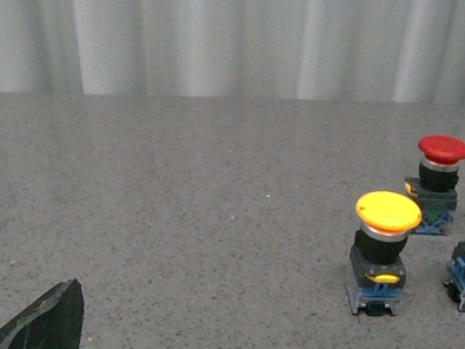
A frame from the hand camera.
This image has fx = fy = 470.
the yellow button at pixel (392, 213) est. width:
1.5 in
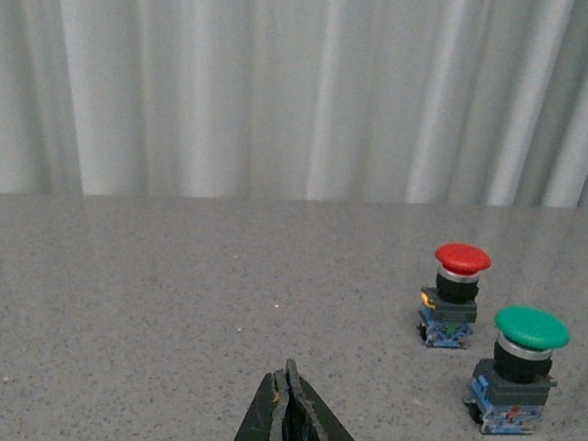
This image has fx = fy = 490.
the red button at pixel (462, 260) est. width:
1.4 in
